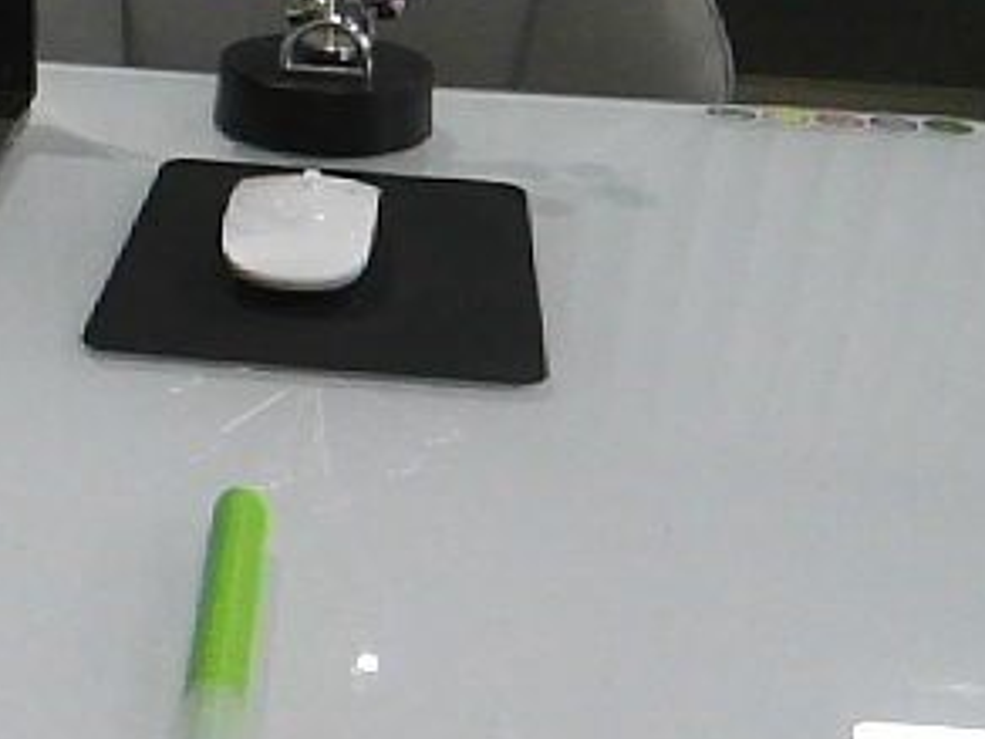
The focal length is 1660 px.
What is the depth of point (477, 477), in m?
0.515
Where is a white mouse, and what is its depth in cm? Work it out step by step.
Pixel: (291, 227)
Edges: (224, 229), (372, 229)
Size in pixels = 372 - 224 = 148 px
True size ~ 5.7 cm
Depth = focal length * true size / size in pixels = 1660 * 5.7 / 148 = 63.9 cm
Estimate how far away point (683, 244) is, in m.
0.697
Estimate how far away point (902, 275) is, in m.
0.681
